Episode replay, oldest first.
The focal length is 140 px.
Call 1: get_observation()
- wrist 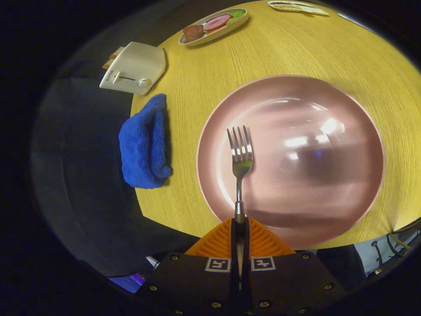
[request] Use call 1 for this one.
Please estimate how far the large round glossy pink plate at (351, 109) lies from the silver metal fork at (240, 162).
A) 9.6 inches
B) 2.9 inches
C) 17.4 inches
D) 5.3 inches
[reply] D
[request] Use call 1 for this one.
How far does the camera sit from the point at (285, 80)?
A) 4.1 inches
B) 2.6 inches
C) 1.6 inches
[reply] A
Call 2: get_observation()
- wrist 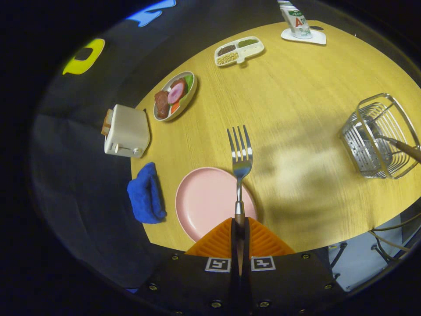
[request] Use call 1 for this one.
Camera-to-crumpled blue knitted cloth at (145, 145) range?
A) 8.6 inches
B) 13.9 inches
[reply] A
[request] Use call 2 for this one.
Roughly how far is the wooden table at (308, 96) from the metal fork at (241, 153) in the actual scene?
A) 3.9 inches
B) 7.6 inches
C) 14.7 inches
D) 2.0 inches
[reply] B
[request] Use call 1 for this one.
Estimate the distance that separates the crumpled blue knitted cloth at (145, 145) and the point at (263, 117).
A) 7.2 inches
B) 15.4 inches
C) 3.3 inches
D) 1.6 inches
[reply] A
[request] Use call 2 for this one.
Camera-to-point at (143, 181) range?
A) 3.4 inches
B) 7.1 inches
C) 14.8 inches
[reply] C
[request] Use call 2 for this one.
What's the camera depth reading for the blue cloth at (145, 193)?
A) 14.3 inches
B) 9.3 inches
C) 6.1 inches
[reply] A
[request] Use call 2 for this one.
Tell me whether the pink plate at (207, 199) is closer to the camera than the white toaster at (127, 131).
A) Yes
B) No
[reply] A
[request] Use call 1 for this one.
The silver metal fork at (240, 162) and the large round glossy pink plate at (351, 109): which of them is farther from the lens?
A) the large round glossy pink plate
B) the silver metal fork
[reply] B
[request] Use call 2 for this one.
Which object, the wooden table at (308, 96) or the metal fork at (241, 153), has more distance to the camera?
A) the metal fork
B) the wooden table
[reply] B
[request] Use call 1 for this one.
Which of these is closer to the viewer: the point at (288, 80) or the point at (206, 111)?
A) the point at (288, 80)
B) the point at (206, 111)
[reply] A
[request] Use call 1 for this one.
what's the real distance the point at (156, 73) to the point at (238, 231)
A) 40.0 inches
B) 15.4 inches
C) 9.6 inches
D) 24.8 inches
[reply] B
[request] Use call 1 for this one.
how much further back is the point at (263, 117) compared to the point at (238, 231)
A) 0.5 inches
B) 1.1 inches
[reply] B
